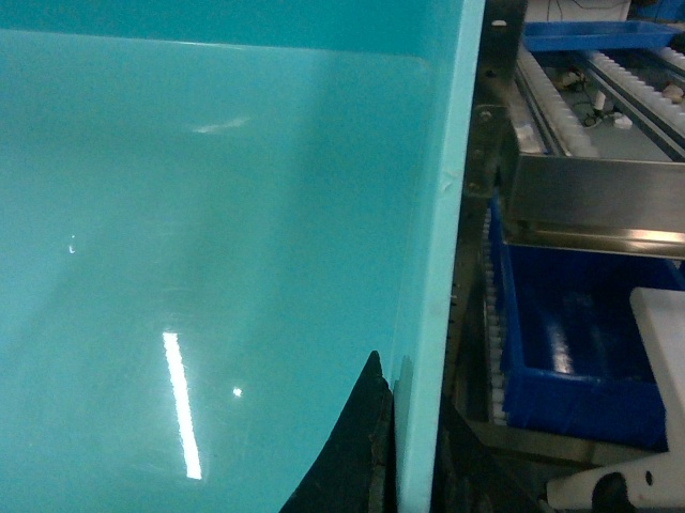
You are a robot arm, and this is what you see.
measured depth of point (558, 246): 440 mm.
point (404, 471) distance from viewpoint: 69 mm.
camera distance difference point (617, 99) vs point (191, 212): 592 mm.
